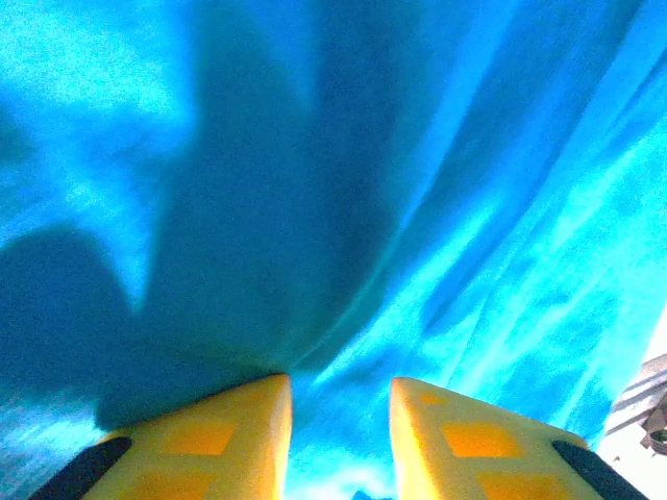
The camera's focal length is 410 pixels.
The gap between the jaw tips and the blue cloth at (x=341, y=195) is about 4.8 cm.
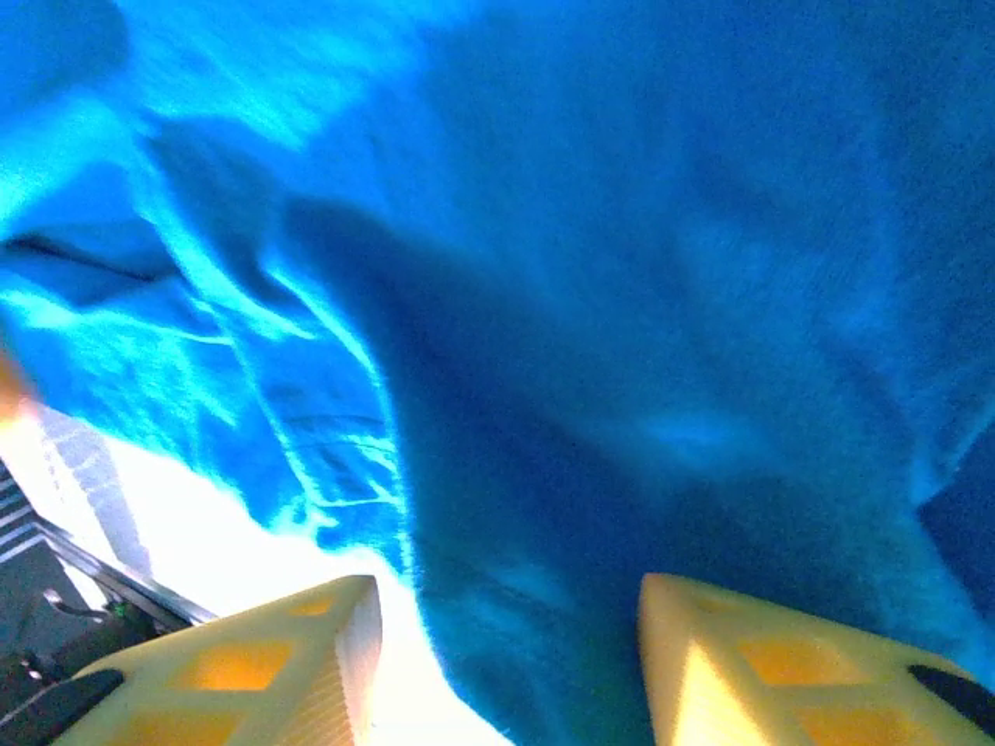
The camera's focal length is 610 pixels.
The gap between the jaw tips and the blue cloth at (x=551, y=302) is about 4.7 cm.
